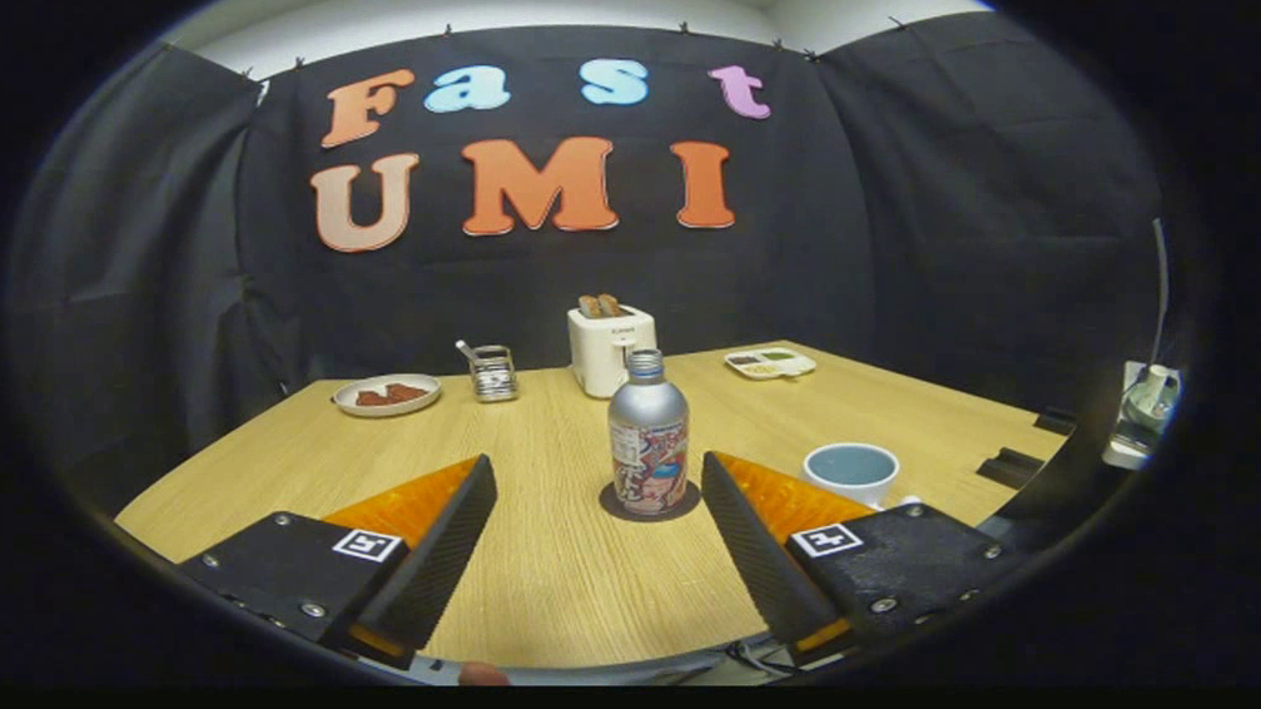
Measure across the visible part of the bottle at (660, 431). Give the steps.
Real span ~ 6.6 cm
Edge pixels: (609, 431), (689, 431)
Apparent span = 689 - 609 = 80 px
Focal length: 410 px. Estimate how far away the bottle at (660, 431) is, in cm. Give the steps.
Depth = focal length * real span / apparent span = 410 * 6.6 / 80 = 33.8 cm
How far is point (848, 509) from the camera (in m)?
0.090
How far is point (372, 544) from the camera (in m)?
0.076
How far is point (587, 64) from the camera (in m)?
0.819
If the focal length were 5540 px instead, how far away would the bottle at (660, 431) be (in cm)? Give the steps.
Depth = focal length * real span / apparent span = 5540 * 6.6 / 80 = 457.1 cm
